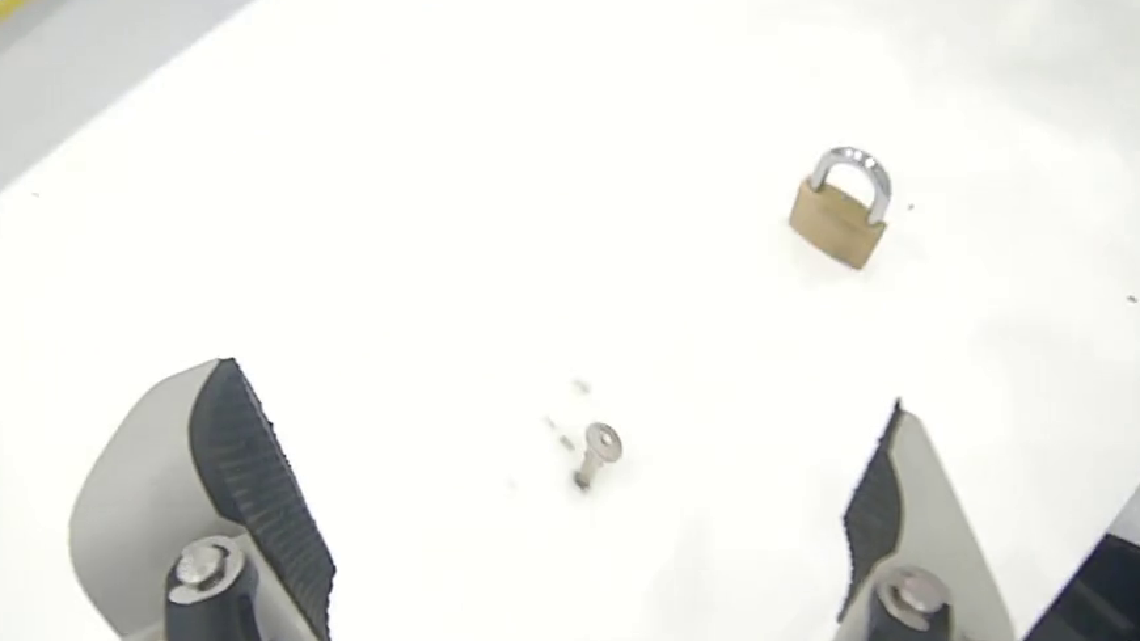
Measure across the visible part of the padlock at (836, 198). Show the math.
Actual size ≈ 4.3 cm
Endpoints: (803, 180), (886, 226)
Size in the image = √((886 - 803)² + (226 - 180)²) = 95 px
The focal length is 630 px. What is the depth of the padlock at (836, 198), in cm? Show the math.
Distance = focal length · actual size / size in the image = 630 · 4.3 / 95 = 28.5 cm
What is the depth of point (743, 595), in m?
0.266
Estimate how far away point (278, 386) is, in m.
0.327
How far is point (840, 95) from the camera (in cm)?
35.5
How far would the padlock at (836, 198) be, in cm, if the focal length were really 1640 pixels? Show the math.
Distance = focal length · actual size / size in the image = 1640 · 4.3 / 95 = 74.2 cm
